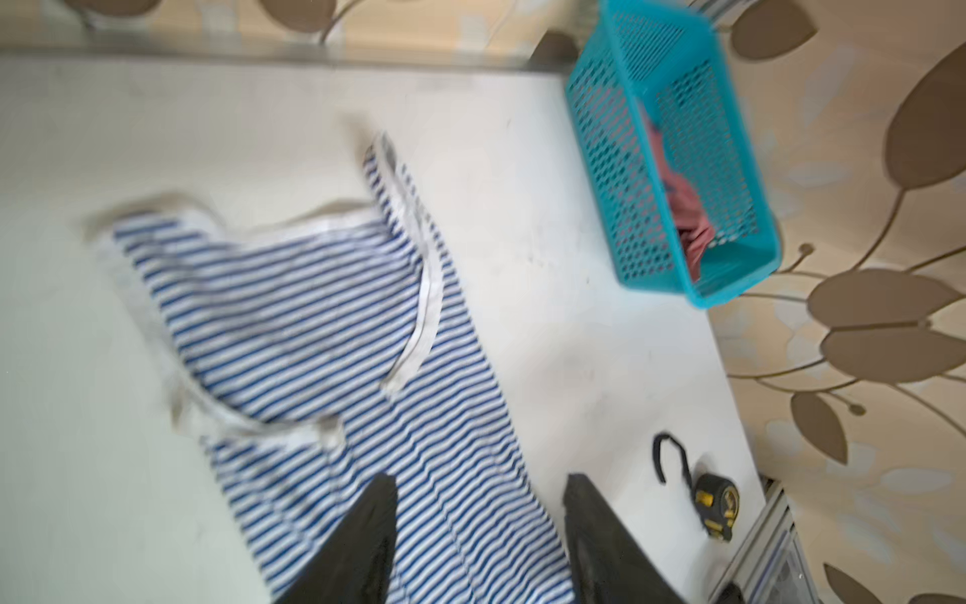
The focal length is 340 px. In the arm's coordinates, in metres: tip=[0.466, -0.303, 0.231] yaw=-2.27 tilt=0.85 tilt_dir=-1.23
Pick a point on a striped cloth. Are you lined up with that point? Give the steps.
Striped cloth: pixel (297, 319)
Going straight down, the gripper lands at: (347, 426)
Gap right in the image ~ -0.044 m
Gap up in the image ~ 0.078 m
Image right, in the arm's axes = (cos(yaw), sin(yaw)) = (cos(-2.27), sin(-2.27)) = (-0.644, -0.765)
Image up, in the arm's axes = (-sin(yaw), cos(yaw)) = (0.765, -0.644)
Move = gap right * image right + gap up * image up = -0.044 * (-0.644, -0.765) + 0.078 * (0.765, -0.644) = (0.088, -0.017) m
Target = tip + move = (0.466, -0.303) + (0.088, -0.017) = (0.554, -0.320) m
Length of the move = sqrt(0.088**2 + (-0.017)**2) = 0.090 m
Lined up (within 0.02 m)? 0.090 >= 0.02, so no
